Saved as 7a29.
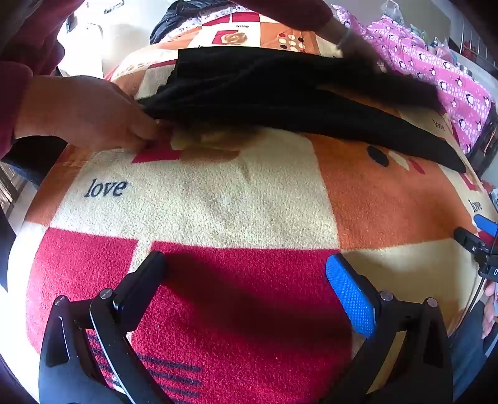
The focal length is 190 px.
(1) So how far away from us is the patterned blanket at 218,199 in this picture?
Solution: Maybe 0.147 metres.
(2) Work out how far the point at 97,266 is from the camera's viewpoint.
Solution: Its depth is about 0.105 metres.
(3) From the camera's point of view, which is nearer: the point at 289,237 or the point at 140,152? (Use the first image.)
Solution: That would be the point at 289,237.
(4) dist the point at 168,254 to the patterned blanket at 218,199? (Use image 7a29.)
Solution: roughly 0.057 metres
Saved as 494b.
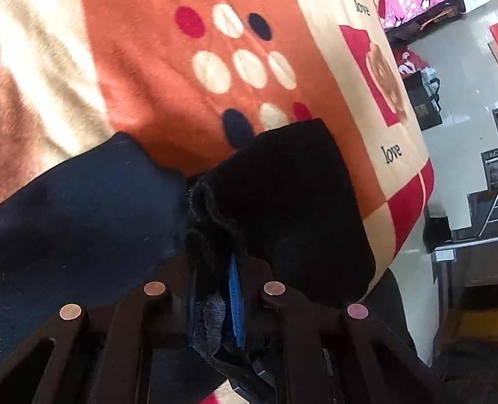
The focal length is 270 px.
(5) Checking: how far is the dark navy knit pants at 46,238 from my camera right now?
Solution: 0.106 metres from the camera.
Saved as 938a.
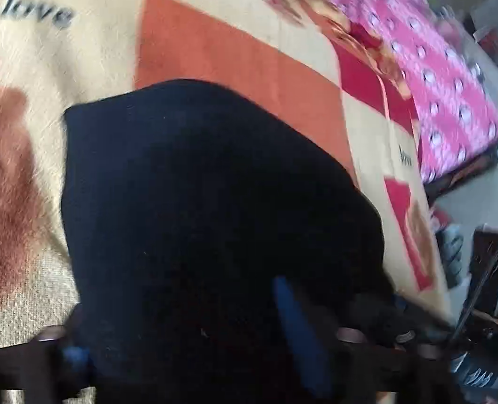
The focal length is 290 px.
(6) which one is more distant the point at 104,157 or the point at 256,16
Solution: The point at 256,16.
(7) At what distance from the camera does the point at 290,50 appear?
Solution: 0.279 metres.
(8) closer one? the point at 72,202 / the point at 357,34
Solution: The point at 72,202.
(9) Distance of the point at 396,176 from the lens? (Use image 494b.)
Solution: That's 0.336 metres.
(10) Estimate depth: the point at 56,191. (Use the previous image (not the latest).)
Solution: 0.112 metres, roughly.
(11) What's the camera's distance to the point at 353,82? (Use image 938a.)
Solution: About 0.358 metres.
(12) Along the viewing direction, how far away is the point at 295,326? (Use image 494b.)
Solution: Approximately 0.068 metres.
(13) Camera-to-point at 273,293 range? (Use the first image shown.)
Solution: 0.104 metres or so.
